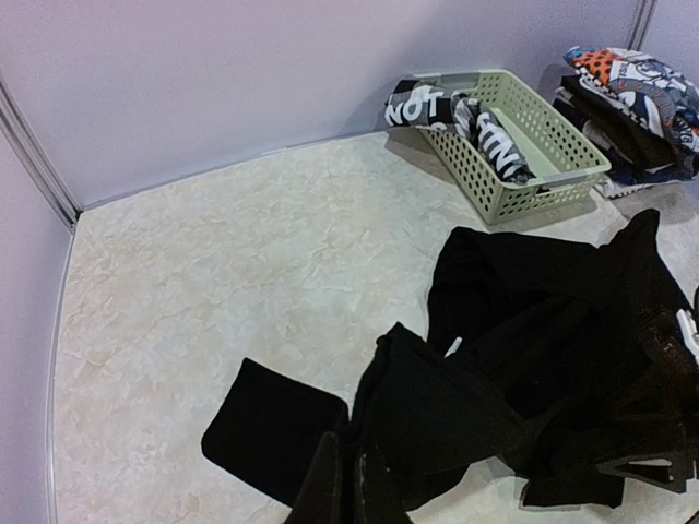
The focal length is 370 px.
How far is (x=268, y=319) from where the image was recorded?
399 mm

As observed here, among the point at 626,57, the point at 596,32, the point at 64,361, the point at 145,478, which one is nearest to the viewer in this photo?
the point at 145,478

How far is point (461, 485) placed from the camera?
0.285 metres

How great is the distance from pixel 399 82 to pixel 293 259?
0.348 metres

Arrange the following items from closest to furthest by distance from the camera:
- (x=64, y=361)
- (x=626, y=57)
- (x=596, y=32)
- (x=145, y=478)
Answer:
1. (x=145, y=478)
2. (x=64, y=361)
3. (x=626, y=57)
4. (x=596, y=32)

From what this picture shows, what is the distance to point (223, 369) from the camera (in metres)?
0.363

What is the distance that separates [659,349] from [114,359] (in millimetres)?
507

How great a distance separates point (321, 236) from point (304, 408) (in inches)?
8.51

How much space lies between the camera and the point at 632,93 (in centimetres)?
38.9

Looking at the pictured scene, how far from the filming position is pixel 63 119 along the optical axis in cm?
42.1

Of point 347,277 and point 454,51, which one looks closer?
point 347,277

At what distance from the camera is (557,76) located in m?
0.629

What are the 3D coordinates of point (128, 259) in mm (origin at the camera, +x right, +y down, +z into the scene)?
(-303, 4, 456)

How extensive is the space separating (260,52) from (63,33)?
0.934ft

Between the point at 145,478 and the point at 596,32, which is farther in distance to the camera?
the point at 596,32

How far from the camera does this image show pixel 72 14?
1.043ft

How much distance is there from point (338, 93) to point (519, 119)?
0.331 metres

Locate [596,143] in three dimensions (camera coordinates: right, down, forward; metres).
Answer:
(0.396, -0.179, 0.480)

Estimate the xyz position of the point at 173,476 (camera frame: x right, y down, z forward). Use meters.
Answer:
(-0.169, 0.214, 0.292)

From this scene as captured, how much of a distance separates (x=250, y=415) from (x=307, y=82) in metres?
0.460

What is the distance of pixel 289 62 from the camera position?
1.600 feet

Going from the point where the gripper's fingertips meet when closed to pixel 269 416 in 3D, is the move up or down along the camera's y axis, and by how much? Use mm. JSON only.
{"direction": "down", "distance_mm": 102}

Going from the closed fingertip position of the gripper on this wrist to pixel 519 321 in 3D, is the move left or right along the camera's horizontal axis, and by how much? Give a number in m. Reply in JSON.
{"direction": "right", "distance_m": 0.175}

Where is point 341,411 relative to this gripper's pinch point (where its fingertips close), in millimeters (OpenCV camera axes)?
(-6, 95, 241)

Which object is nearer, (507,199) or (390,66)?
(507,199)

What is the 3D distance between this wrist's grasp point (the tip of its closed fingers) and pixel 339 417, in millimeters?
258

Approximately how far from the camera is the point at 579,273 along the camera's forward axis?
1.201ft
